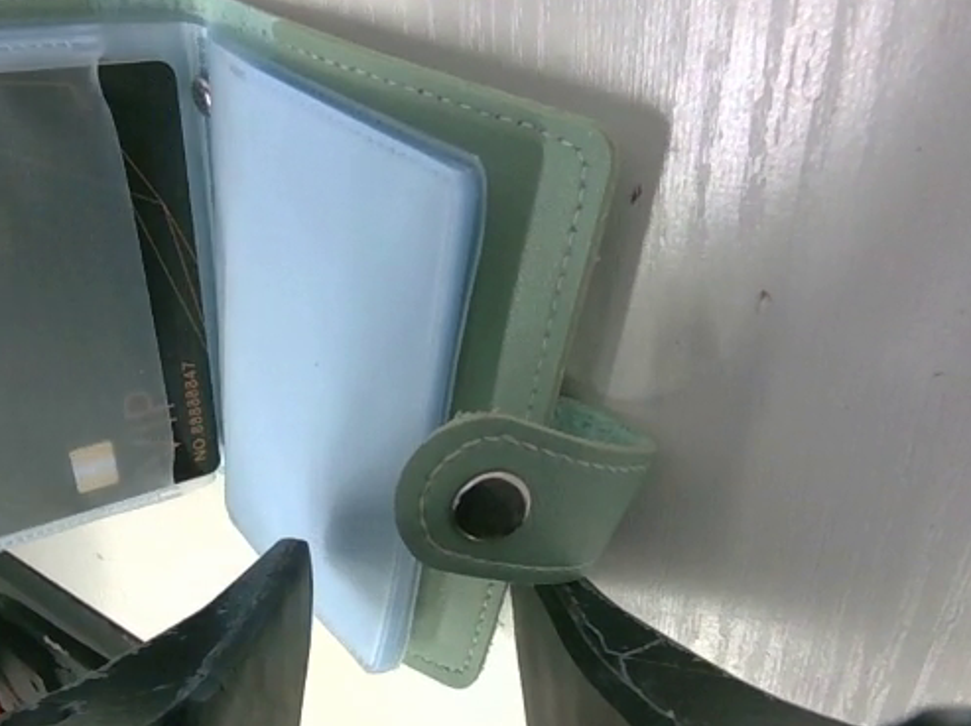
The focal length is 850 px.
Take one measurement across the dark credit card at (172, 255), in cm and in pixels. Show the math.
True size ~ 7.7 cm
Edges: (136, 63), (213, 469)
Size in pixels = sqrt((213 - 136)**2 + (469 - 63)**2) = 413 px
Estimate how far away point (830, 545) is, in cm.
11.5
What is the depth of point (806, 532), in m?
0.12
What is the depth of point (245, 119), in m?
0.13
